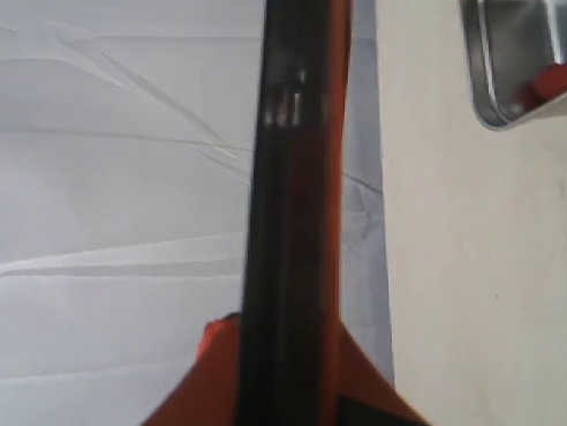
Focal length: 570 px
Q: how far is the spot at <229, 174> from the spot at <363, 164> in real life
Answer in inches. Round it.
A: Somewhere around 7 inches.
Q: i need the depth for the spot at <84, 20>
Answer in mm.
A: 702 millimeters, roughly.
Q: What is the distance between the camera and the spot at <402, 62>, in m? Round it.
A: Somewhere near 0.65 meters.
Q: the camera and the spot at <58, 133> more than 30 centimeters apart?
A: yes
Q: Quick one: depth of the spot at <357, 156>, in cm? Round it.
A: The camera is 78 centimeters from the spot at <357, 156>.
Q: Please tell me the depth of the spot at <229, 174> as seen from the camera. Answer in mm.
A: 739 millimeters.
